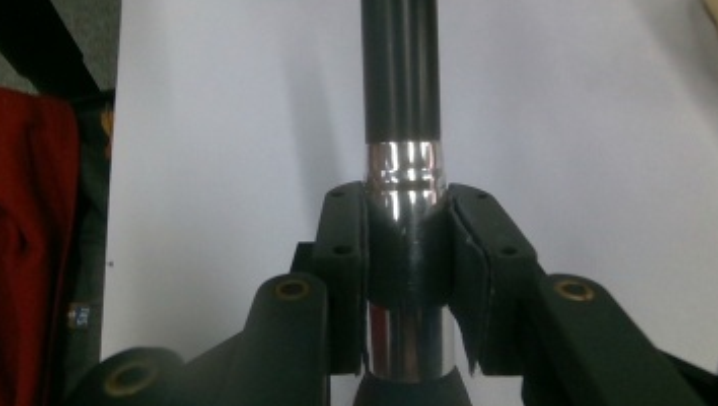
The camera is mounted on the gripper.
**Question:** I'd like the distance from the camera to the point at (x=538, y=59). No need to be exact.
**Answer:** Approximately 21 cm.

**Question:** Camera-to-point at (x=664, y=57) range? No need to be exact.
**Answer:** That's 20 cm.

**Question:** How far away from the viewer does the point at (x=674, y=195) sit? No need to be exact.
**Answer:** Roughly 18 cm from the viewpoint.

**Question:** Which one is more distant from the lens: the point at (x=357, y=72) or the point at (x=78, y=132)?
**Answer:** I think the point at (x=78, y=132).

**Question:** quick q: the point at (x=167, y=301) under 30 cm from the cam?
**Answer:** yes

